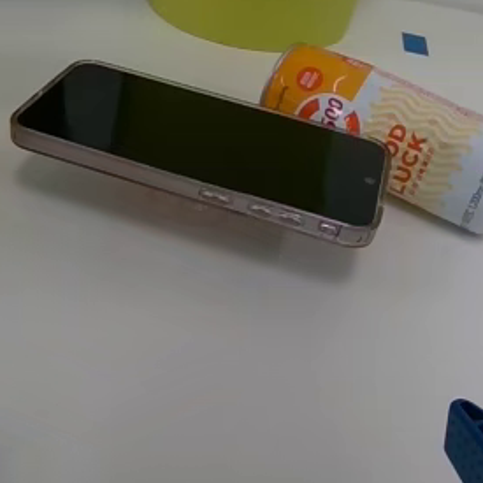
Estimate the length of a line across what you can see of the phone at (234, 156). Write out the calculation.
Real size ≈ 16.2 cm
Endpoints: (32, 97), (382, 200)
Apparent size = √((382 − 32)² + (200 − 97)²) = 365 px
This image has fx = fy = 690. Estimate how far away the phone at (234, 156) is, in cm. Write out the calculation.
Distance from the camera = focal length × real size / apparent size = 690 × 16.2 / 365 = 30.6 cm
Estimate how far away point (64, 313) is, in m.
0.266
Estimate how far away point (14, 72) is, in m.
0.409
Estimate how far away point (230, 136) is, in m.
0.312
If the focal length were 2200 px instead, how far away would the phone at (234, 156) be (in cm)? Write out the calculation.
Distance from the camera = focal length × real size / apparent size = 2200 × 16.2 / 365 = 97.6 cm
